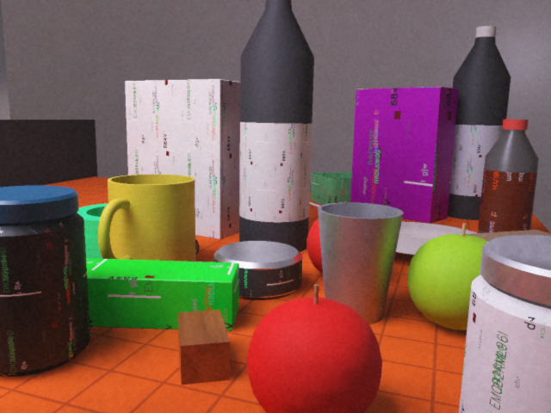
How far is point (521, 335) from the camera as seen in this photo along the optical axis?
0.623 ft

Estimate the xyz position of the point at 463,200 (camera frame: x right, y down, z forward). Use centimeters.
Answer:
(31.2, -1.1, 80.3)

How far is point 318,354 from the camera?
229 mm

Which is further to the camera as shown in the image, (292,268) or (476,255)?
(292,268)

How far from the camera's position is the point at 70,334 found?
0.313m

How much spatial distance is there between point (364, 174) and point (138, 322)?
56.1cm

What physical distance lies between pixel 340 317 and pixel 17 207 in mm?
195

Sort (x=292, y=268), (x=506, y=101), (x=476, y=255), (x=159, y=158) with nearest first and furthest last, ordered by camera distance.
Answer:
(x=476, y=255) < (x=292, y=268) < (x=159, y=158) < (x=506, y=101)

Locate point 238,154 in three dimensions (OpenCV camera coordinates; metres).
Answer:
(-0.051, -0.071, 0.661)

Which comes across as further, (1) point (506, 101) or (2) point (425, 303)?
(1) point (506, 101)

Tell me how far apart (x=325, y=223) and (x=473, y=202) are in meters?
0.506

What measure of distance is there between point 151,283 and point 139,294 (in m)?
0.013

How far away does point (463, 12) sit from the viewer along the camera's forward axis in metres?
2.570

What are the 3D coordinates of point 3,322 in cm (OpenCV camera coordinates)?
(-16.3, 6.9, 29.0)

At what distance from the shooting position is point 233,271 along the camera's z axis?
388 mm

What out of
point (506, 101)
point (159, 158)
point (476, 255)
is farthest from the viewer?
point (506, 101)

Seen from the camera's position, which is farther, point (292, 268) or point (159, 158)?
point (159, 158)

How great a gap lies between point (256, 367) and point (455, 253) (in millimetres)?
190

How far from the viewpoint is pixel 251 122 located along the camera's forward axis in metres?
0.560

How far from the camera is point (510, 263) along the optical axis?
0.196 m

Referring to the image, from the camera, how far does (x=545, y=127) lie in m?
2.460

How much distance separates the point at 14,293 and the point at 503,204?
569 mm

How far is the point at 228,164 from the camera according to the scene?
0.643 meters
